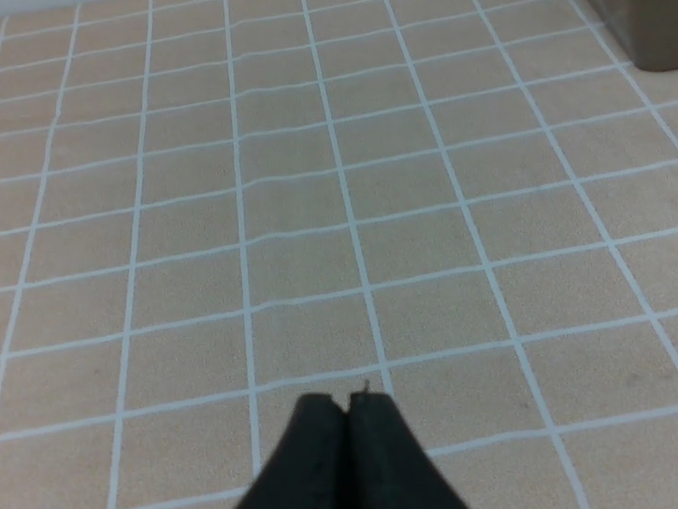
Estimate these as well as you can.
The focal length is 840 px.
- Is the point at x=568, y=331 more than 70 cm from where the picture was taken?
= no
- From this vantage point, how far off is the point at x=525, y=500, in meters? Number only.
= 0.255
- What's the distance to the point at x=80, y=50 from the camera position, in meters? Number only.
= 0.499
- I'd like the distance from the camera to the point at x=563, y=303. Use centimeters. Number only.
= 30.9
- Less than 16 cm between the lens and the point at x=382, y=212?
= no
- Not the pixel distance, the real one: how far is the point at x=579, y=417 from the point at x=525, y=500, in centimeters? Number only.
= 3.5
